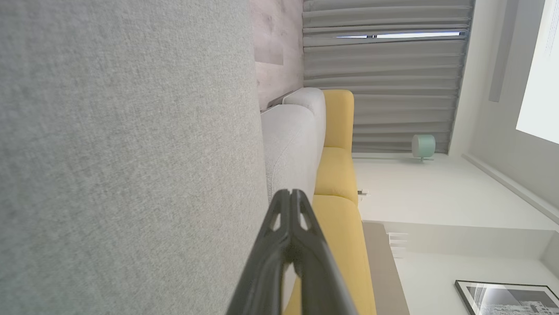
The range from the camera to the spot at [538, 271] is 1.7 m.
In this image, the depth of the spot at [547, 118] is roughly 2.3 m.
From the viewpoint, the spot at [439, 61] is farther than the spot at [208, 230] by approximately 3.0 m.
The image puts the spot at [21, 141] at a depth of 0.1 m.
